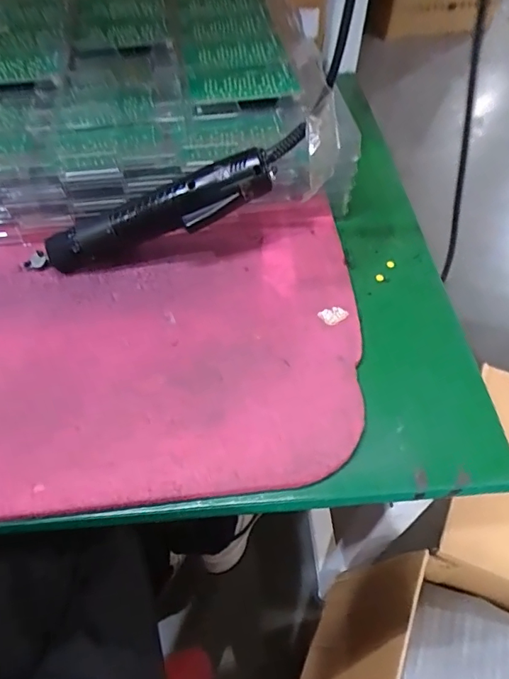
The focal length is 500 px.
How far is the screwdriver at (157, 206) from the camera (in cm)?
42.0
